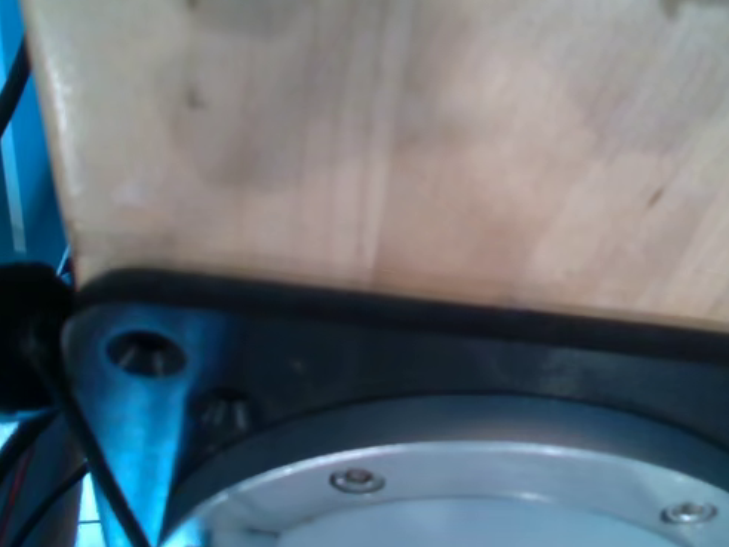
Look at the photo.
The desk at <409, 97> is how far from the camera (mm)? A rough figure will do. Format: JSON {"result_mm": 108}
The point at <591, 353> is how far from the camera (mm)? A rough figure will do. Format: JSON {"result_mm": 134}
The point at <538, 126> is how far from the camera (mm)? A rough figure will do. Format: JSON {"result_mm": 111}
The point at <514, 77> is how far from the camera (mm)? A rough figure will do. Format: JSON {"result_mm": 106}
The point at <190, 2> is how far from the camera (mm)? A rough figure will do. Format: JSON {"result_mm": 100}
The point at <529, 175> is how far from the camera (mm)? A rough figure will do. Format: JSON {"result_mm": 117}
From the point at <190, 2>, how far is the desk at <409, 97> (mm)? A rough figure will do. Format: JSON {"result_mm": 27}
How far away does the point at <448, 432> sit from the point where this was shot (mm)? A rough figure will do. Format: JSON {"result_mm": 133}
